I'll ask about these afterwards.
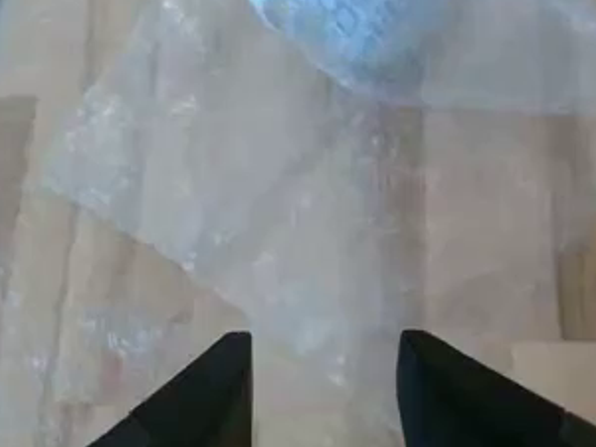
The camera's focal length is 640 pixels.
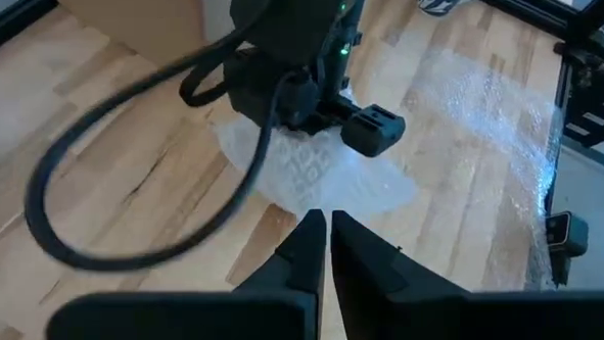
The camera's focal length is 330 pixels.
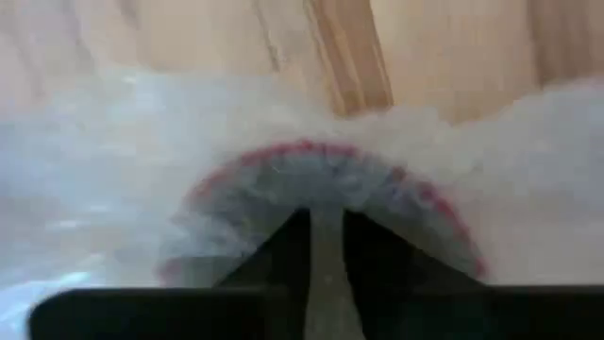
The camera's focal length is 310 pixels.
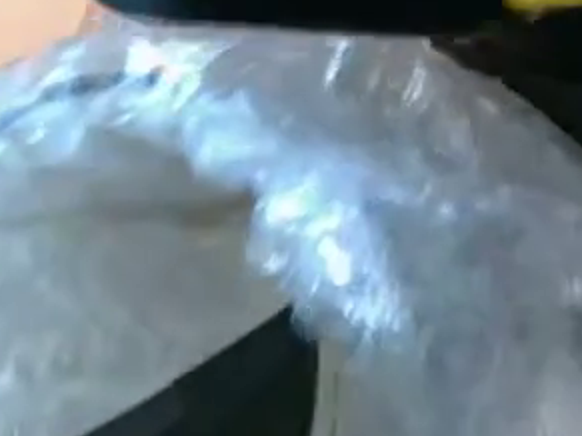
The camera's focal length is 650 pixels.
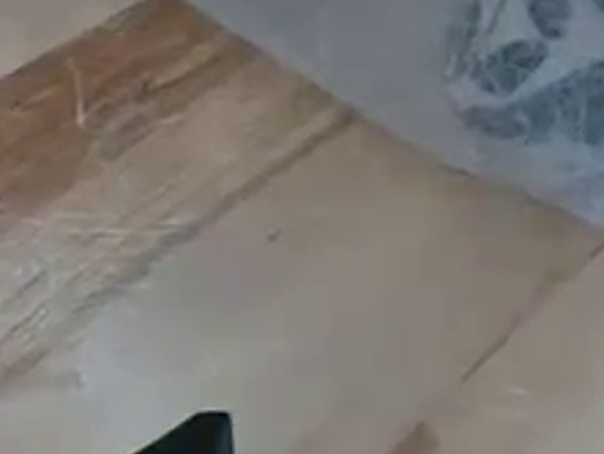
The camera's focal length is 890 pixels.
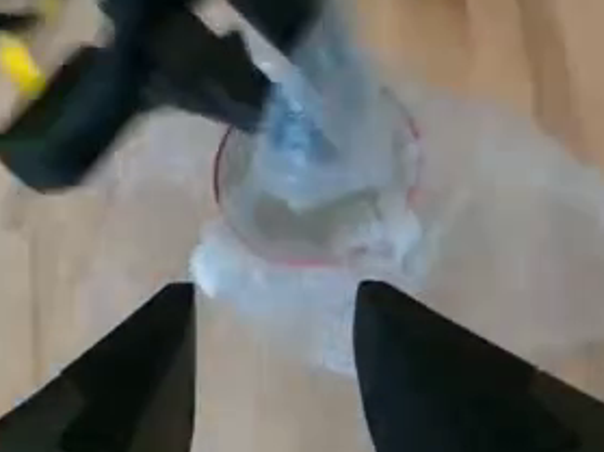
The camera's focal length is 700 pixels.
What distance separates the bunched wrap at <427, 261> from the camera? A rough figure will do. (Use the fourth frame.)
about 0.09 meters
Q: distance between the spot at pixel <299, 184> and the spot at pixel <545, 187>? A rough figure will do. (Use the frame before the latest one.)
about 0.07 meters
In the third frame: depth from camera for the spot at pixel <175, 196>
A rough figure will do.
about 0.20 meters
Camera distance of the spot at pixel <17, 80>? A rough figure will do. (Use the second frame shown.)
about 0.40 meters
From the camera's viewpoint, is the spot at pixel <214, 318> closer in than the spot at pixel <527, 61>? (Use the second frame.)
yes
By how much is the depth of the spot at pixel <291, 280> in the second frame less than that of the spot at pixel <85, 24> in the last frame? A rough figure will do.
0.42 meters
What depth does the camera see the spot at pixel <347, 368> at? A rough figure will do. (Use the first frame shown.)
about 0.35 meters
